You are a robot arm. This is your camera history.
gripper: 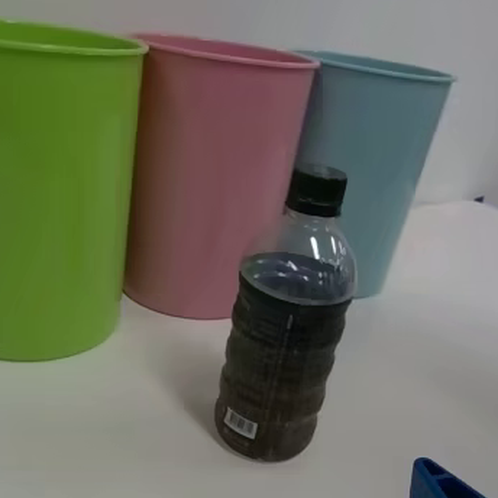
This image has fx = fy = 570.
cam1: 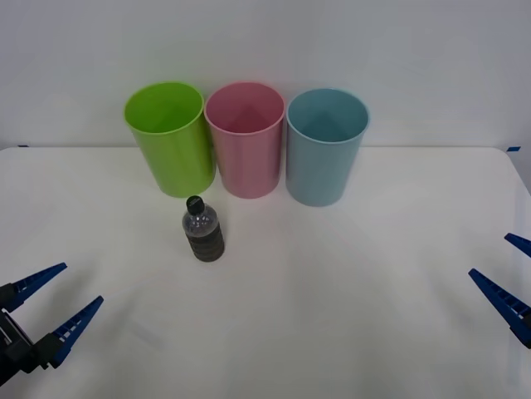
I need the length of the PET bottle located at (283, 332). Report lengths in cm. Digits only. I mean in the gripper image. 18.5
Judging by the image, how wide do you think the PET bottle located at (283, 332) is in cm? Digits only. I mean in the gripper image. 6.6
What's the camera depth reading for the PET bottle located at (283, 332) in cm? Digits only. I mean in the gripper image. 32.2
